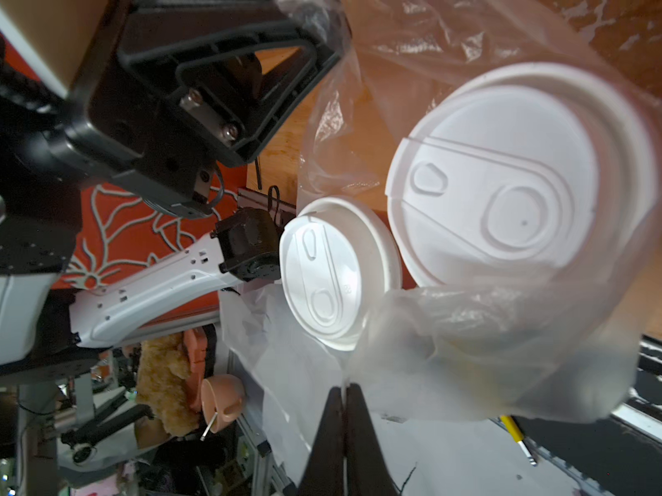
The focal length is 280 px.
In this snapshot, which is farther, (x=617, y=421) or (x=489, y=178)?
(x=617, y=421)

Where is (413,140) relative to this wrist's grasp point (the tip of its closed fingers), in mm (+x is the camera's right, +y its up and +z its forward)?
(30, 92, 22)

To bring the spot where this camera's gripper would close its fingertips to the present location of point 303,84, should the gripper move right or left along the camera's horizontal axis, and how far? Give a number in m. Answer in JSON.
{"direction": "left", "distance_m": 0.018}

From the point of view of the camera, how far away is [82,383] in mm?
687

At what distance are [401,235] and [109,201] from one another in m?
0.613

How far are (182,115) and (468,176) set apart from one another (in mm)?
122

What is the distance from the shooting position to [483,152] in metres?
0.096

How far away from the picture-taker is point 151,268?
37.3cm

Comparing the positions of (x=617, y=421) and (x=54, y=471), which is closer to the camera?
(x=617, y=421)

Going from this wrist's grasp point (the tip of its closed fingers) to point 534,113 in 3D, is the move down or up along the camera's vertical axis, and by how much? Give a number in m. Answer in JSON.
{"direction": "up", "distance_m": 0.089}

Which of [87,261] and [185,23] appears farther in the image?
[87,261]

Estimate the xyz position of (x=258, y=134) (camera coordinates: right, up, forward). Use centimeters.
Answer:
(-3.5, 5.2, 13.7)

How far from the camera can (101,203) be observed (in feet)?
1.751

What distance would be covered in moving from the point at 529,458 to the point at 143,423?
4.970ft

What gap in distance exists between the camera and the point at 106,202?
1.762 ft

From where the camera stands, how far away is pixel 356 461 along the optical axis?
6.4 centimetres

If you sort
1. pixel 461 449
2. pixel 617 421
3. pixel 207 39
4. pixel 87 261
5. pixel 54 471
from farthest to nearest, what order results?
pixel 54 471
pixel 87 261
pixel 461 449
pixel 617 421
pixel 207 39

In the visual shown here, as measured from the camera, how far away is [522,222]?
0.089m

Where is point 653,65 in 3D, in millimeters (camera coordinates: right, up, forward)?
(221, 116, 175)

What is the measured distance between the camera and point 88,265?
1.719 feet

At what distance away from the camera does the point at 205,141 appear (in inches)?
5.45

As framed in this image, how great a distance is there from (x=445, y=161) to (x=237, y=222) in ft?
1.025

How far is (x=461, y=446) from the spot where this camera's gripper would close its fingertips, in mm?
286

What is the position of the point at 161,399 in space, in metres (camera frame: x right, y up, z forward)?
(-0.421, -0.352, 0.728)

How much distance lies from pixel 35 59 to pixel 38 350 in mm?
379

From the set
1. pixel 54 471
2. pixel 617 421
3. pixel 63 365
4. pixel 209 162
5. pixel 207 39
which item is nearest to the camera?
pixel 207 39

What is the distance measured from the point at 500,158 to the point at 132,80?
13.8 cm
